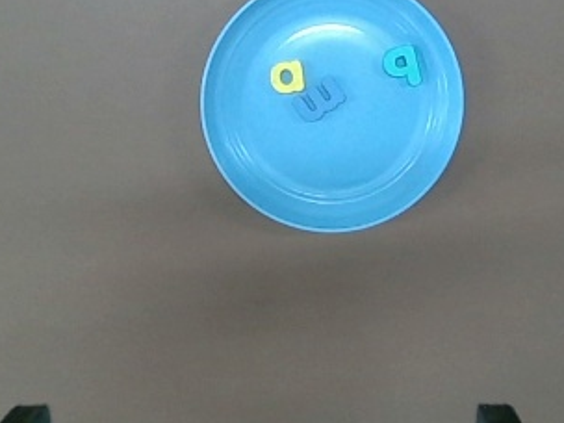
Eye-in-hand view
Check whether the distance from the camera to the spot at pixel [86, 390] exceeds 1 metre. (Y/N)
N

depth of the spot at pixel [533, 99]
0.554 metres

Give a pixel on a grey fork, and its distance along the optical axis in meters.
not visible

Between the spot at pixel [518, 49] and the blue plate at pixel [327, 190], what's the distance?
0.186 metres

